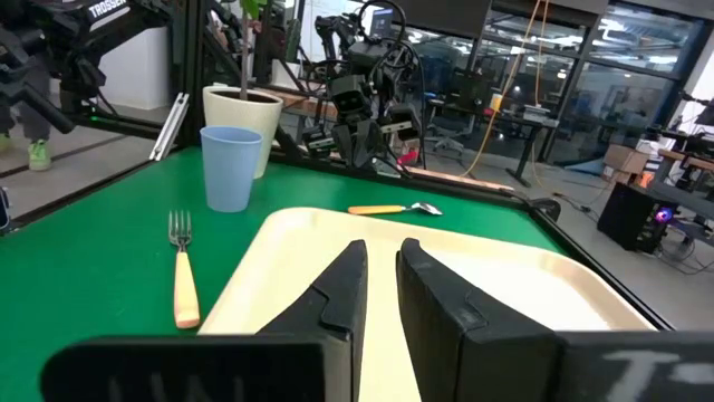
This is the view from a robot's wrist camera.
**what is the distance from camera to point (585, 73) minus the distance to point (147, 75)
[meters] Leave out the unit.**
0.74

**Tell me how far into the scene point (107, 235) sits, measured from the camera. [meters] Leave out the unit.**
0.39

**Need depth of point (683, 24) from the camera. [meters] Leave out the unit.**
4.50

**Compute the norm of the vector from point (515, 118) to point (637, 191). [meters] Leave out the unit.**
1.48

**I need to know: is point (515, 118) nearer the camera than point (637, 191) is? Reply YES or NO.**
NO

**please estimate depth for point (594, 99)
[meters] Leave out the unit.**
4.81

